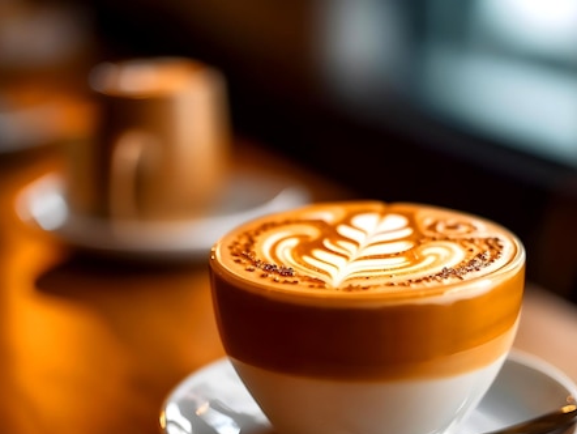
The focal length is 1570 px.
Which is nearest the camera out of the blurred background cup @ column 152, row 141 and the cappuccino cup @ column 366, row 320? Answer: The cappuccino cup.
I need to know which is nearer the camera, the point at column 414, row 319 or the point at column 555, row 280. Answer: The point at column 414, row 319.
how far is the blurred background cup @ column 152, row 141 from the cappuccino cup @ column 366, row 320 in real life Answer: 31.9 cm.
What's the distance to the point at column 441, row 254 from the camera position? Answer: 55.4 cm.
